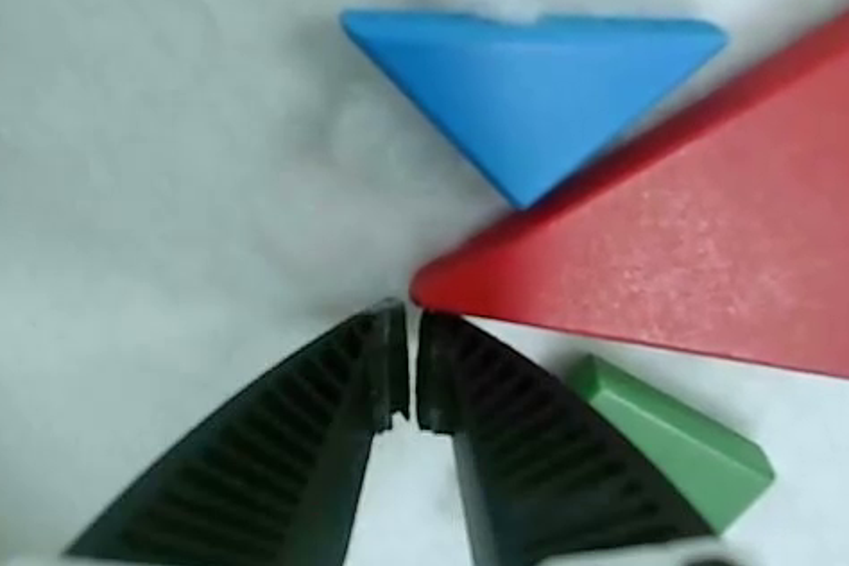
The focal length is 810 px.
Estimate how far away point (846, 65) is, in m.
0.10
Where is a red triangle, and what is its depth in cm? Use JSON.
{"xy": [742, 239], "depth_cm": 11.1}
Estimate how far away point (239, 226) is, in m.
0.12
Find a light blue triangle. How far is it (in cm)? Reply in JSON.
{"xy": [536, 86], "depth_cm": 10.1}
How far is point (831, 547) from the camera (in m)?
0.14
